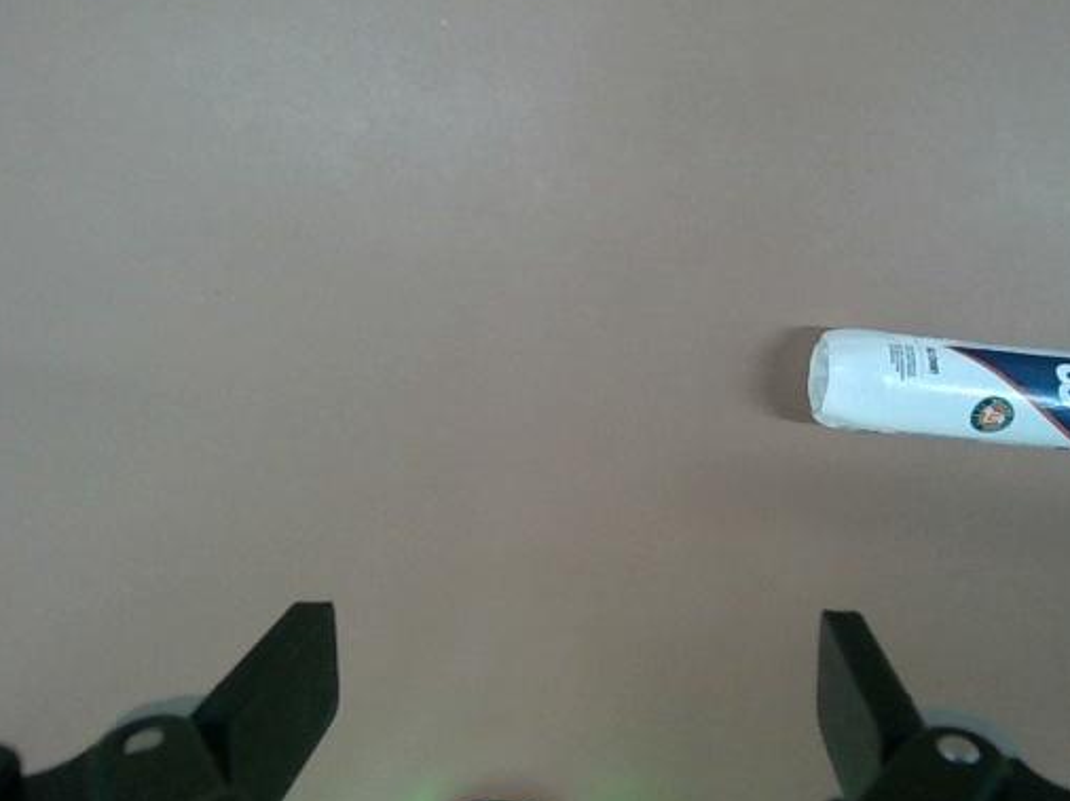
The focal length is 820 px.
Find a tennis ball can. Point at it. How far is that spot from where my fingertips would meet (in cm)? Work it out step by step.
Where the fingertips would meet: at (579, 657), depth: about 16.4 cm
Tennis ball can: at (969, 389), depth: about 57.3 cm
Ahead = object depth - fingertip depth = 57.3 - 16.4 = 40.9 cm
Right of the fingertips: about 24.8 cm
Down from the fingertips: about -3.2 cm
Straight-line distance = sqrt(ahead^2 + right^2 + down^2) = sqrt(40.9^2 + 24.8^2 + (-3.2)^2) = 47.9 cm
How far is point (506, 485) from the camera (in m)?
0.659
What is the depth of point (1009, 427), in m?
0.580
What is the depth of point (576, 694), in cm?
68.6
